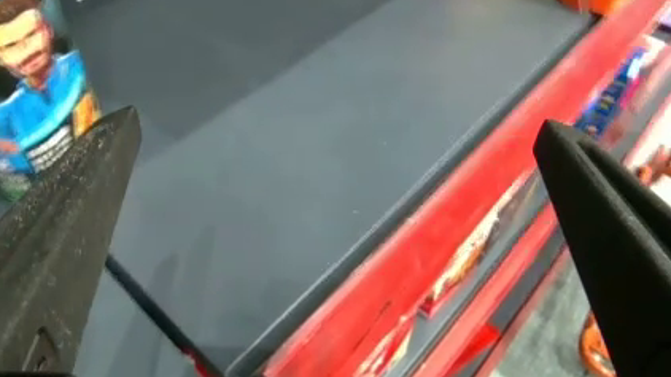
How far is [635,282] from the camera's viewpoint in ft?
0.32

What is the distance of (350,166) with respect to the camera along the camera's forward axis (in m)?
0.29

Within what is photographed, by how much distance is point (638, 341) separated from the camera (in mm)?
95

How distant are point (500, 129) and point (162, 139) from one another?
0.19 m

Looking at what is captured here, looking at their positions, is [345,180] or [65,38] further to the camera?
[345,180]

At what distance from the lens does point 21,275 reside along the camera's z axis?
0.253 ft

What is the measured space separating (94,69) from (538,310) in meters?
1.10

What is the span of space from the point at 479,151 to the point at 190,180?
159mm

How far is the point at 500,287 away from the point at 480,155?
48.3 centimetres

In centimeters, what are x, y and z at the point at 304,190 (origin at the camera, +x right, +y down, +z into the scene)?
(-1.7, 0.1, 28.0)

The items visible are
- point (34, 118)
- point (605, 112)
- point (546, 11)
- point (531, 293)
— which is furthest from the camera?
point (531, 293)

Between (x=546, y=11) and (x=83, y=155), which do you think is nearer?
(x=83, y=155)

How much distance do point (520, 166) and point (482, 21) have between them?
11.6cm

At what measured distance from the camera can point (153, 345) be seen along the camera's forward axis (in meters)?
0.22

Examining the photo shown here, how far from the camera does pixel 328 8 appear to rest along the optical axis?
0.39 m

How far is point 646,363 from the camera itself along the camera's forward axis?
9.4 cm

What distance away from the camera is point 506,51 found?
0.36 m

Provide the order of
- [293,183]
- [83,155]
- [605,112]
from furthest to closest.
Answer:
[605,112] > [293,183] > [83,155]

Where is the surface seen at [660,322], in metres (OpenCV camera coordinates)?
(0.051, 0.021, 0.090)

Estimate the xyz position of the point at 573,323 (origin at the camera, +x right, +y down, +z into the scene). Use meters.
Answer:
(0.496, 0.283, 1.185)

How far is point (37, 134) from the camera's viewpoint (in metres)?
0.23

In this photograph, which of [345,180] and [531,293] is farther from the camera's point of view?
[531,293]

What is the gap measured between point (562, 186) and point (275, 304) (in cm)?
15.0
